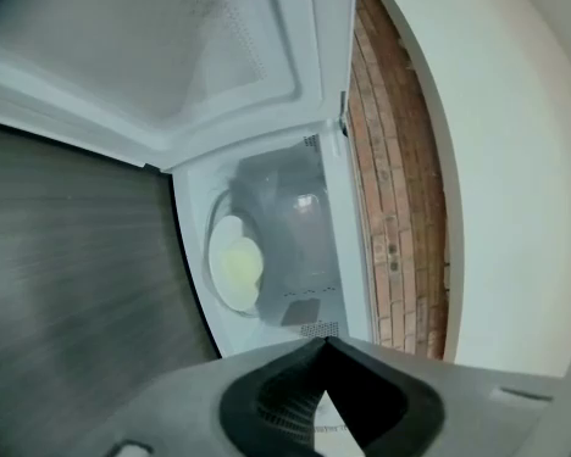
**Question:** Can you tell how far the surface at <254, 185> is from the camera? (in mm) Format: JSON
**Answer:** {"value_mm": 444}

**Question:** Which one is closer to the lens, the surface at <454, 157> or the surface at <258, 92>, in this image? Format: JSON
**Answer:** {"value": "surface at <258, 92>"}

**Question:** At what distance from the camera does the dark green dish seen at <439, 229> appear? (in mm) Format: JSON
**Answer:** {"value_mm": null}

**Question:** Locate any dish with one point. Format: JSON
**Answer:** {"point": [236, 265]}

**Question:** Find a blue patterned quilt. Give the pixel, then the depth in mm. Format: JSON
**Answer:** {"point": null, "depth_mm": null}

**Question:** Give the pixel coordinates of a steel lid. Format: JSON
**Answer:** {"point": null}

